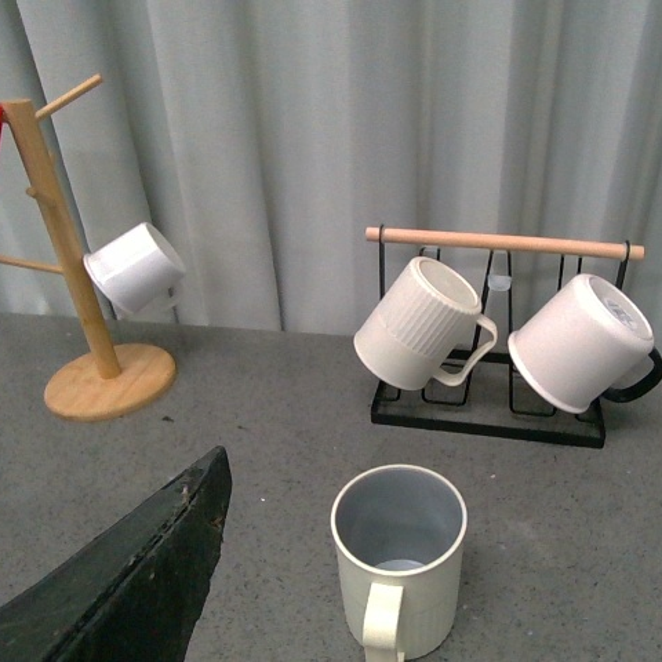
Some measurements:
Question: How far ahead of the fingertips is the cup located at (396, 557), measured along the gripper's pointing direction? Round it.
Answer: 19 centimetres

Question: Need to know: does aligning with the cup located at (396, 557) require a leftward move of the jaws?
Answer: Yep

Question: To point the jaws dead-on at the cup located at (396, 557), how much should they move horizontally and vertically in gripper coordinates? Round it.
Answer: Left by 1 centimetre / down by 28 centimetres

